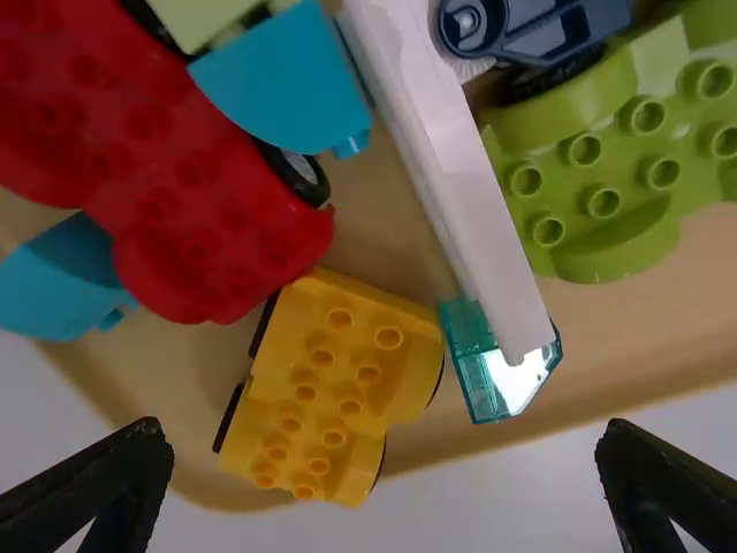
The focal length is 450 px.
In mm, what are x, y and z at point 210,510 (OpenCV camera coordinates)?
(-89, 122, 236)

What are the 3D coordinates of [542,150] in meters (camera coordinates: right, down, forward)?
(0.044, -0.035, 0.121)

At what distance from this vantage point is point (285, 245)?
13.1 cm

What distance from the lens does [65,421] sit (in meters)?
0.211

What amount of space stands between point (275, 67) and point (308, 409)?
0.113 meters

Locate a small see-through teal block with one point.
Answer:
[484,369]

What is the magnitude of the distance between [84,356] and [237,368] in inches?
2.54

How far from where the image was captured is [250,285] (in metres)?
0.139

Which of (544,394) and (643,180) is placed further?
(544,394)

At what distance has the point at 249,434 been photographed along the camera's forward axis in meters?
0.166

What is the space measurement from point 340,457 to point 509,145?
12.3 cm

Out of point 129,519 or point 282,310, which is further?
point 282,310

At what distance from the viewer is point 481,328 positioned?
0.476 feet

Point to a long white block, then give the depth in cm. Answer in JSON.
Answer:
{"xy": [461, 196], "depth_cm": 11.2}

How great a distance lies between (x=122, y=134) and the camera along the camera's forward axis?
11.9 cm

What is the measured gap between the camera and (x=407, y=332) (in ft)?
0.499

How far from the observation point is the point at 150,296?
0.444 ft

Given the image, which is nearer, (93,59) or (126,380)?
(93,59)

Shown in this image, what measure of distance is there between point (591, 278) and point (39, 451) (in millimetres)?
262
